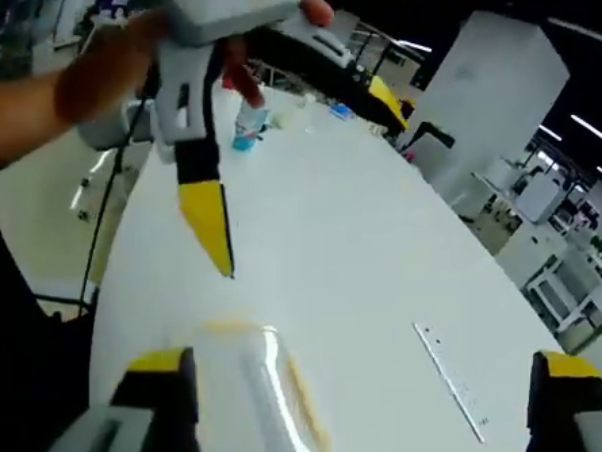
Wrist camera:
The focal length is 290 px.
**Question:** Tell me the distance between the box located at [257, 424] and the bottle located at [246, 126]. (Unit: cm)
**Answer:** 74 centimeters.

**Question:** How far away does the bottle located at [246, 126] sit from the point where this was shot, in cm?
**Answer:** 79 centimeters.

**Question:** Find the distance between the box located at [257, 424] and the camera. (Unit: cm)
**Answer:** 29 centimeters.

**Question:** Please report how much more distance separates the camera from the table located at [359, 255] than from the spot at [198, 385]. (Unit: cm)
**Answer:** 34 centimeters.

**Question:** Distance from the table located at [359, 255] to the strip located at [451, 379], in cm?
**Answer:** 34 centimeters.

